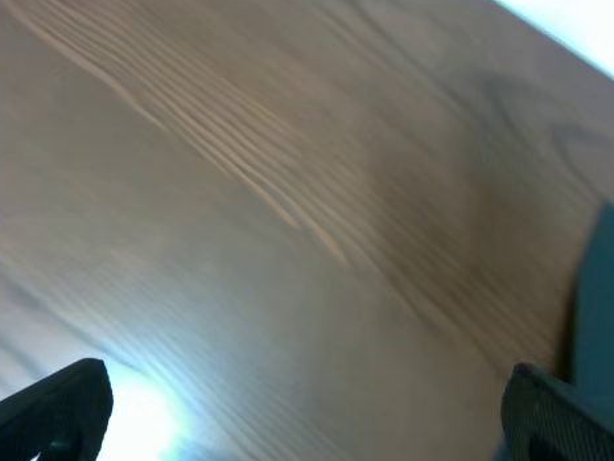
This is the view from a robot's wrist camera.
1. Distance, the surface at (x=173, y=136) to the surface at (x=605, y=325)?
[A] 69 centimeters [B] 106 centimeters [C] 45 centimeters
C
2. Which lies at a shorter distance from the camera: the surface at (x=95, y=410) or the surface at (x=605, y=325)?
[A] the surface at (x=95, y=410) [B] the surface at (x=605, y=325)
A
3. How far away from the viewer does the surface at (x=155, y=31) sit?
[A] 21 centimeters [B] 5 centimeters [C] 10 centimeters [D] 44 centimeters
D
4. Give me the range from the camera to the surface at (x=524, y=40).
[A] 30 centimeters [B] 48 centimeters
B
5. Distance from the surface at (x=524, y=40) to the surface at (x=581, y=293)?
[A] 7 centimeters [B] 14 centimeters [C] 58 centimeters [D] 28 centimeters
D
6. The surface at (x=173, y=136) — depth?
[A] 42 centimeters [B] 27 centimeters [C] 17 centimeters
A
